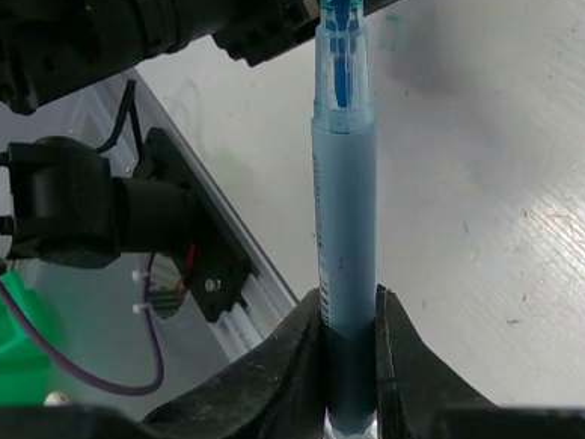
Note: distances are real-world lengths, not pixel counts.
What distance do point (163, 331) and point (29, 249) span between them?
0.597 feet

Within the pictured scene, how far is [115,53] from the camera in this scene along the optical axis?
0.820 ft

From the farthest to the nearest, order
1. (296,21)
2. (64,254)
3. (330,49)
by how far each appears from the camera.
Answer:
(64,254), (296,21), (330,49)

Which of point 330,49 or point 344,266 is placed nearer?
point 330,49

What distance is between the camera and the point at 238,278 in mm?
471

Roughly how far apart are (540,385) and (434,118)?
15.8 centimetres

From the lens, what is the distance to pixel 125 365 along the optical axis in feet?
2.08

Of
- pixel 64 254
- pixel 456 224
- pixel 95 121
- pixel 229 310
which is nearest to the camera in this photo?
pixel 456 224

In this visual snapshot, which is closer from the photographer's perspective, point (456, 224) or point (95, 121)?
point (456, 224)

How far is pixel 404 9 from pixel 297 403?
1.037 ft

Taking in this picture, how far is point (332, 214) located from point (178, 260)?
44.0 centimetres

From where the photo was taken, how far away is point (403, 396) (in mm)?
81

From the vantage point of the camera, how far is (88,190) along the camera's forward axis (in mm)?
442

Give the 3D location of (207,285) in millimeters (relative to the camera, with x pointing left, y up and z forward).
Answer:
(69, -55, 501)

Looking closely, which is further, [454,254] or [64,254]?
[64,254]

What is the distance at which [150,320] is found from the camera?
58.7 cm

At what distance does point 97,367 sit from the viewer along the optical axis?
2.270ft

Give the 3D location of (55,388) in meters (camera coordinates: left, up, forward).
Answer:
(0.293, -0.211, 0.777)

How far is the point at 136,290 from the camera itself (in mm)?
621

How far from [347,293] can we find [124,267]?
562 mm

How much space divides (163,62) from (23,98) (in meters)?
0.36

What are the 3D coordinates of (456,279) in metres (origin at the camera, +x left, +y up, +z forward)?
(-0.091, -0.034, 0.321)

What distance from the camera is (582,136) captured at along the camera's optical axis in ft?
0.87
